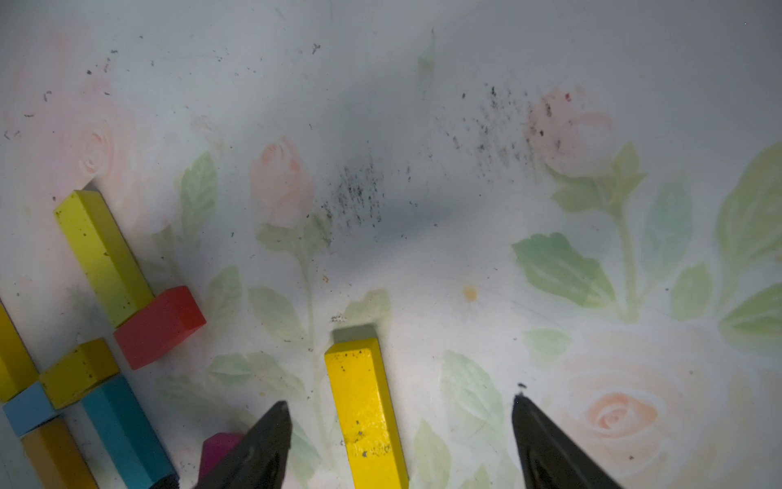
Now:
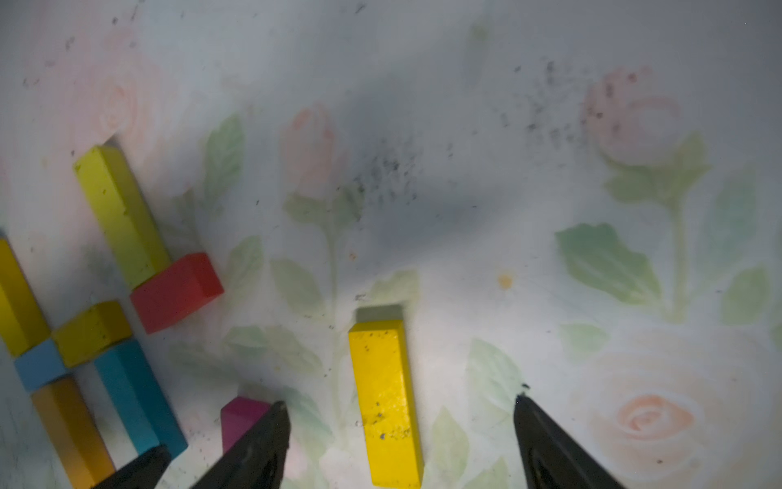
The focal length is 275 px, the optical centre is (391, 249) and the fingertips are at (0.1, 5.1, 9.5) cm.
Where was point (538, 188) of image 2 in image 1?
[492, 203]
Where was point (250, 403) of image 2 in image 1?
[229, 436]
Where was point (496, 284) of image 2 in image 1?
[462, 297]
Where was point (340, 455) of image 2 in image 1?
[327, 475]
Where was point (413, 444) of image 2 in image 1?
[394, 459]
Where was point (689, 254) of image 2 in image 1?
[637, 256]
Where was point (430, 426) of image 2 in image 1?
[412, 440]
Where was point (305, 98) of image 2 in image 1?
[271, 133]
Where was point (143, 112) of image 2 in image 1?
[120, 156]
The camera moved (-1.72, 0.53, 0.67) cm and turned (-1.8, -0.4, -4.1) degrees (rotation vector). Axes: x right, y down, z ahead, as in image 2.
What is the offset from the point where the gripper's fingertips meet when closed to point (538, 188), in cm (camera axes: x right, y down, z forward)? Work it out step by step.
Match in image 1: (492, 203)
Lens distortion: small
Corrected for the turn = (492, 203) rotated by (1.8, 0.4, 4.1) degrees = (498, 201)
Parallax in x = 498 − 538 = -40 px
Pixels from centre = 498 − 391 = 107 px
Depth = (focal length × move right − pixels from centre × move ahead) ÷ parallax = (275 × (-1.72) − 107 × 0.67) ÷ (-40) = (-473 − 71.69) ÷ (-40) = -544.69 ÷ (-40) = 13.6 cm
Right of the camera ≈ 7.3 cm
Down from the camera ≈ -2.8 cm
Offset = (right, down, depth) − fingertips = (7.3, -2.8, 13.6) − (0.1, 5.1, 9.5) = (7.2, -7.9, 4.1) cm
Between the fingers? no
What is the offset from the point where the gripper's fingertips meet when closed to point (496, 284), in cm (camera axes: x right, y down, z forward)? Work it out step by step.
Match in image 1: (462, 297)
Lens distortion: small
Corrected for the turn = (462, 297) rotated by (1.8, 0.4, 4.1) degrees = (460, 293)
Parallax in x = 460 − 496 = -36 px
Pixels from centre = 460 − 391 = 69 px
Depth = (focal length × move right − pixels from centre × move ahead) ÷ parallax = (275 × (-1.72) − 69 × 0.67) ÷ (-36) = (-473 − 46.23) ÷ (-36) = -519.23 ÷ (-36) = 14.4 cm
Right of the camera = (x − centre x) × depth ÷ focal length = (496 − 391) × 14.4 ÷ 275 = 5.5 cm
Down from the camera = (y − centre y) × depth ÷ focal length = (284 − 249) × 14.4 ÷ 275 = 1.8 cm
Offset = (right, down, depth) − fingertips = (5.5, 1.8, 14.4) − (0.1, 5.1, 9.5) = (5.4, -3.3, 4.9) cm
Between the fingers? no
